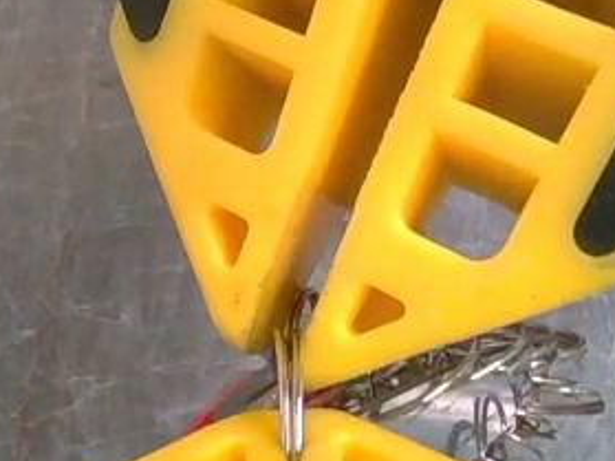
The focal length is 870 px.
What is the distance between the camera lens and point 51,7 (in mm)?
350

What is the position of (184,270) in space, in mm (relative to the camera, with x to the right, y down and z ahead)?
(-41, 13, 293)

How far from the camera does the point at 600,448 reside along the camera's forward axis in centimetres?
26.6

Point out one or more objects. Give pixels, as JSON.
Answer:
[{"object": "thin metal keyring", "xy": [289, 384]}]

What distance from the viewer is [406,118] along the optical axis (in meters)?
0.084

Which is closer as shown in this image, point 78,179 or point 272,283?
point 272,283

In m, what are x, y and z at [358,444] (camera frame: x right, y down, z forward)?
(0.005, 0.020, 0.086)

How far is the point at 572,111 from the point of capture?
0.086 meters

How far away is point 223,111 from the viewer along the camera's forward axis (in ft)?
0.315

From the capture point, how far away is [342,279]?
0.293 feet

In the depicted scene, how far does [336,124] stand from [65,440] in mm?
206

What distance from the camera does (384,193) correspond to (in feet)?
0.282

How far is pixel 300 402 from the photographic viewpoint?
90 millimetres

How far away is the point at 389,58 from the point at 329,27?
1.2cm

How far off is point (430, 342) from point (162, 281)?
0.212 m

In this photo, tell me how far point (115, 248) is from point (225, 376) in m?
0.059
